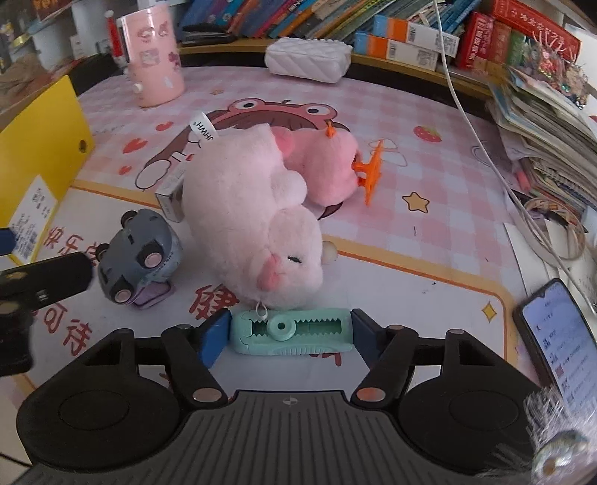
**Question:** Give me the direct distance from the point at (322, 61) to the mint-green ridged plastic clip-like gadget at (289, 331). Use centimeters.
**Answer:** 36.7

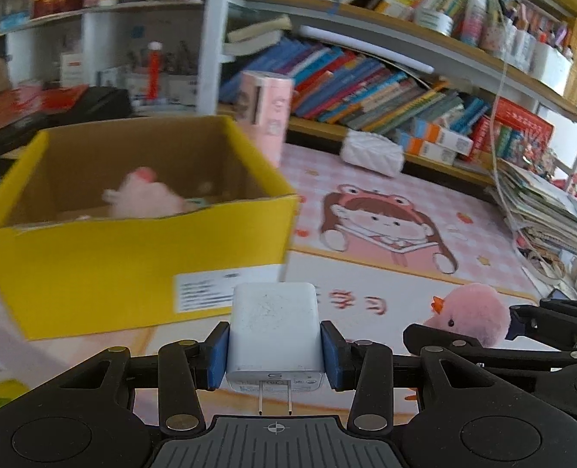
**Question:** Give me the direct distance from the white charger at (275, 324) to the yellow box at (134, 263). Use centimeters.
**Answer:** 11.5

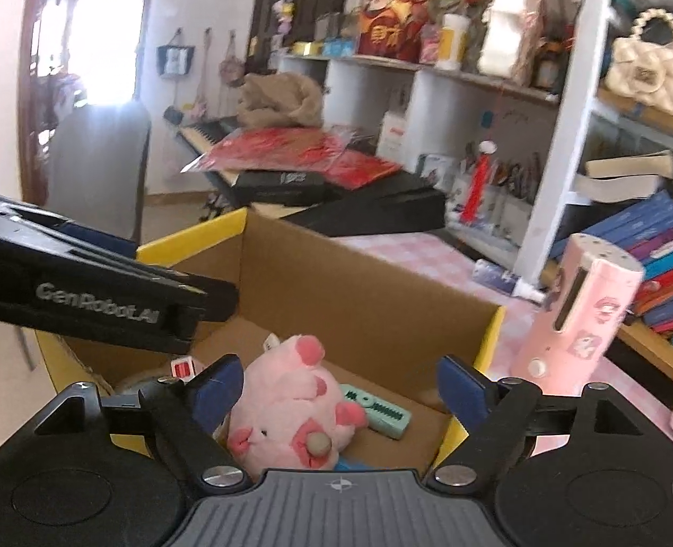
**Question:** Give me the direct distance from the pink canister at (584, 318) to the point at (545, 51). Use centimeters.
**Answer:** 49.5

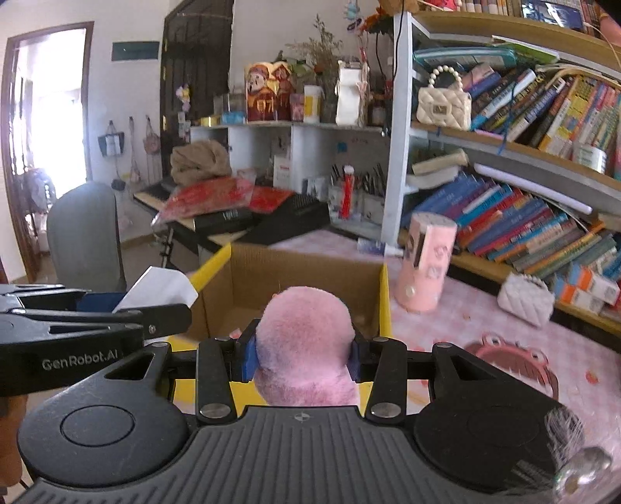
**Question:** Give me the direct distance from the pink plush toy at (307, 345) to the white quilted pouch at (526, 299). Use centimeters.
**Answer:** 53.6

